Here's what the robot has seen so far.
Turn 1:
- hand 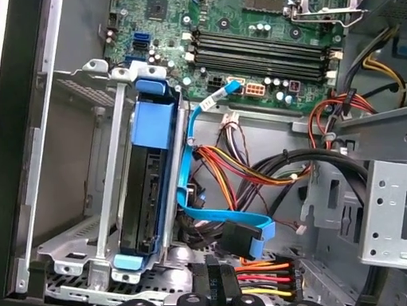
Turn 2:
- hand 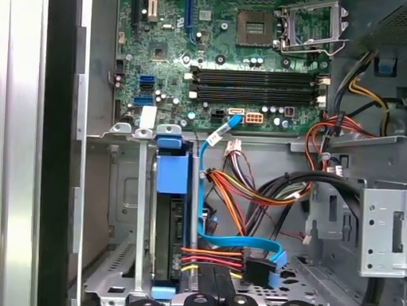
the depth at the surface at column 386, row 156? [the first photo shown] The camera is 23.1 centimetres from the surface at column 386, row 156.
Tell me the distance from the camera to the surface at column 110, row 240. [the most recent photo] Roughly 36.6 centimetres.
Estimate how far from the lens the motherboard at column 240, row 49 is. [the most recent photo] 36.2 centimetres from the camera.
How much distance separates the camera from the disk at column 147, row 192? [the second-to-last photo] Maybe 19.1 centimetres.
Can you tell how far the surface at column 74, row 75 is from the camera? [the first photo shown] 18.9 centimetres or so.
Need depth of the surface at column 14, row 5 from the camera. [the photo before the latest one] 17.0 centimetres, roughly.
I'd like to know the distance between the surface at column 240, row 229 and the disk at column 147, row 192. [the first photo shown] About 7.5 centimetres, straight-line.
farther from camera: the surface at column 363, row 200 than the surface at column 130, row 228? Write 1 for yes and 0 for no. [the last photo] 0
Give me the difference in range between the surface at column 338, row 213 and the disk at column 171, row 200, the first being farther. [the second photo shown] My estimate is 9.5 centimetres.
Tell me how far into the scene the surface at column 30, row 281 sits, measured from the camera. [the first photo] That's 17.4 centimetres.
